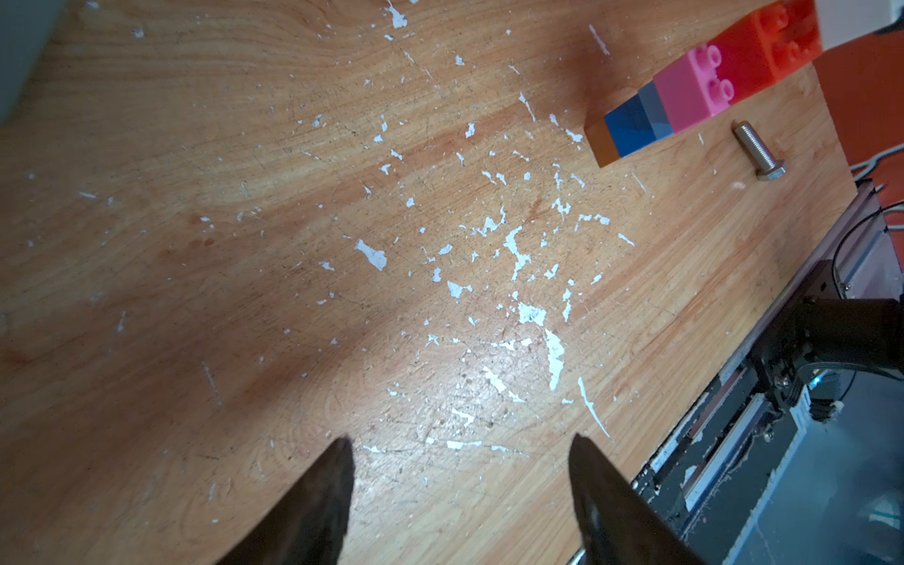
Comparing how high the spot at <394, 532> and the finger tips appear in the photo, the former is lower.
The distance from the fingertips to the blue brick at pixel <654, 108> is 201 mm.
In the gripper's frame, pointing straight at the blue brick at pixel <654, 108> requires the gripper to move up.
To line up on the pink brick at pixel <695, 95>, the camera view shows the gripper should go up.
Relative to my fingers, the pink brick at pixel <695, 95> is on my right.
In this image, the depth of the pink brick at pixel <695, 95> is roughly 157 mm.
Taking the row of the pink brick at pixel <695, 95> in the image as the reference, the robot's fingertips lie below it.
